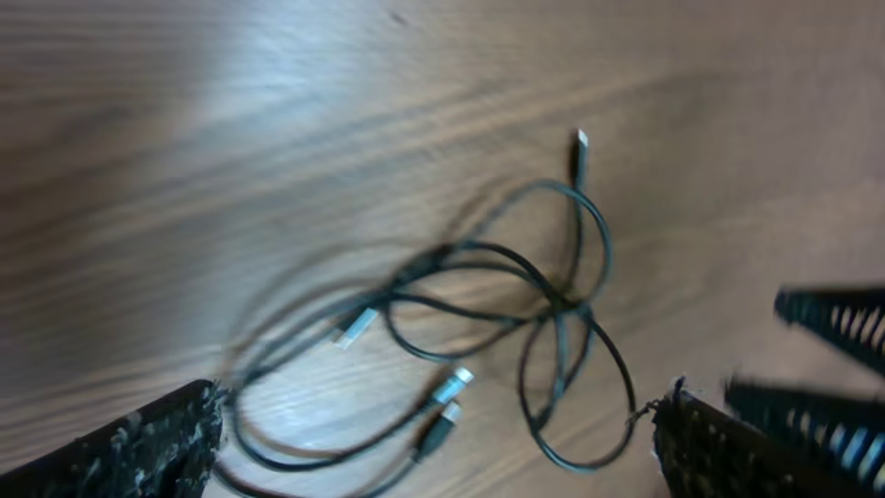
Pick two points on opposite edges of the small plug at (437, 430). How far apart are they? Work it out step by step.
Real span ≈ 4.9 cm
Opposite edges: (415, 461), (457, 404)
Span in pixels = sqrt((457 - 415)^2 + (461 - 404)^2) = 71 px
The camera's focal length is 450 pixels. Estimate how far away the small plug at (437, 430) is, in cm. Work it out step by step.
Distance = focal length * real span / span in pixels = 450 * 4.9 / 71 = 31.1 cm
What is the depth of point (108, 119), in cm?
18.7
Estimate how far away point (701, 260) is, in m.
0.402
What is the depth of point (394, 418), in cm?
30.1
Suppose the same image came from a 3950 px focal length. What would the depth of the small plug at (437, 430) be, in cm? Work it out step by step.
Distance = focal length * real span / span in pixels = 3950 * 4.9 / 71 = 272.6 cm
